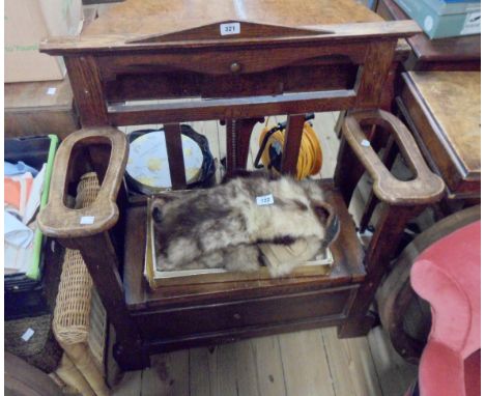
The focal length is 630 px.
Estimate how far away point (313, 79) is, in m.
1.459
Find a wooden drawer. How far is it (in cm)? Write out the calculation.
Pixel: (229, 74)
Endpoints: (103, 78), (358, 67)
Size in the image = √((358 - 103)² + (78 - 67)²) = 255 px
Real size ≈ 57.2 cm
Depth = focal length · real size / size in the image = 630 · 57.2 / 255 = 141.3 cm
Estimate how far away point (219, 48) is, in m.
1.333
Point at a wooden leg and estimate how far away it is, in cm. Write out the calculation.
Pixel: (377, 265)
Endpoints: (349, 336), (401, 206)
Size in the image = √((401 - 349)² + (336 - 206)²) = 140 px
Real size ≈ 33.6 cm
Depth = focal length · real size / size in the image = 630 · 33.6 / 140 = 151.2 cm
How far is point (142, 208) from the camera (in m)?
1.678
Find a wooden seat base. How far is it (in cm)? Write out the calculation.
Pixel: (239, 297)
Endpoints: (127, 307), (362, 280)
Size in the image = √((362 - 127)² + (307 - 280)²) = 237 px
Real size ≈ 60.4 cm
Depth = focal length · real size / size in the image = 630 · 60.4 / 237 = 160.6 cm
